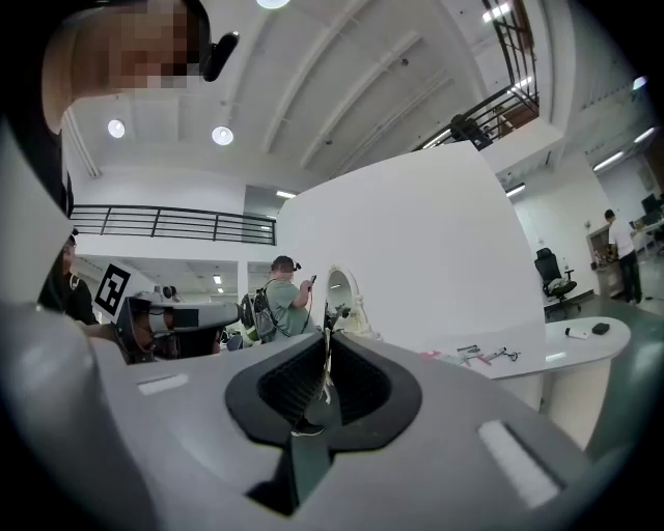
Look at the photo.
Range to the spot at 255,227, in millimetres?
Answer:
Approx. 3873 mm
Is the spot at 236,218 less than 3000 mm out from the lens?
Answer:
No
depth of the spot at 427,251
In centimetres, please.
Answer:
Approx. 104.0 cm
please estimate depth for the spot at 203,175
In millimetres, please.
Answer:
Approx. 3461 mm
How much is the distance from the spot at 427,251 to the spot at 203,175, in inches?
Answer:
Approx. 220.2 in
